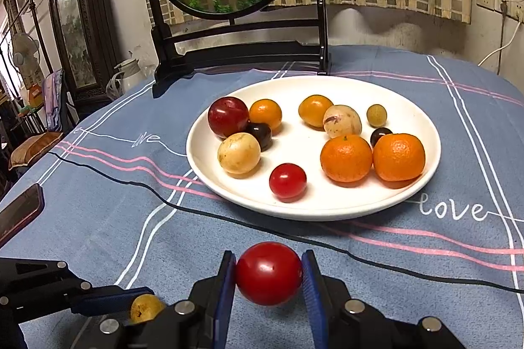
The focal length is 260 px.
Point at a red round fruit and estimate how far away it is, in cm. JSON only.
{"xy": [269, 272], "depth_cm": 10.8}
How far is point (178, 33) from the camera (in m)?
1.12
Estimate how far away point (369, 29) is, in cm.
84.0
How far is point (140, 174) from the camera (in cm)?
25.6
